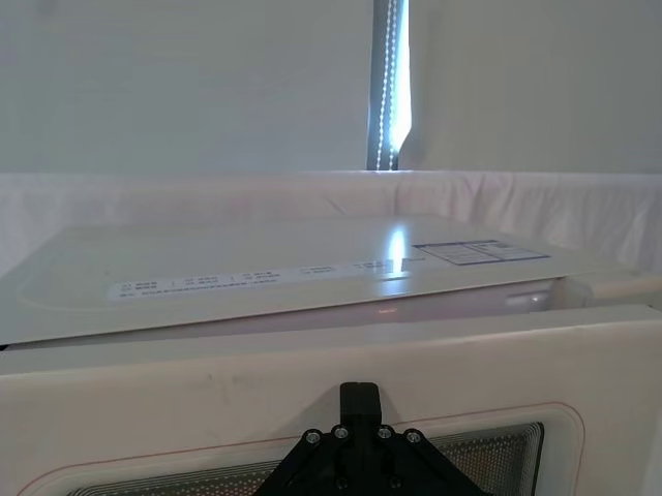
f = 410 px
**What distance is pixel column 60, row 79 from the camera at?
[A] 608 mm
[B] 1050 mm
[C] 352 mm
[D] 1812 mm**
A

**Measure pixel column 126, row 89 to pixel column 591, row 36, straight line.
[A] 909 mm
[B] 1815 mm**
A

**What is the depth value of pixel column 460, row 85?
[A] 812 mm
[B] 1724 mm
[C] 3659 mm
[D] 7769 mm**
A

